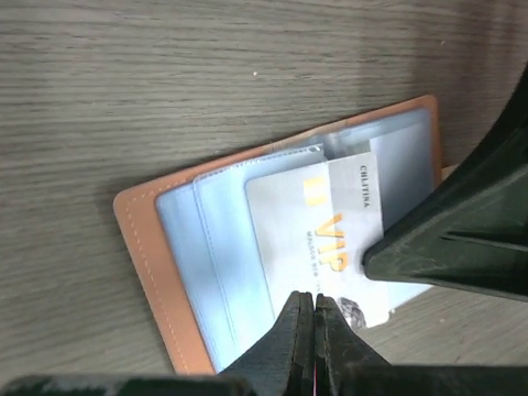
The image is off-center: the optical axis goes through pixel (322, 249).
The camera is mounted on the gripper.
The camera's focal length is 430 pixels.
Prompt: Vector, fingertips to the pale credit card, camera axes x right, y down, z forward, inches.
Response: [0.1, -1.3, 1.3]

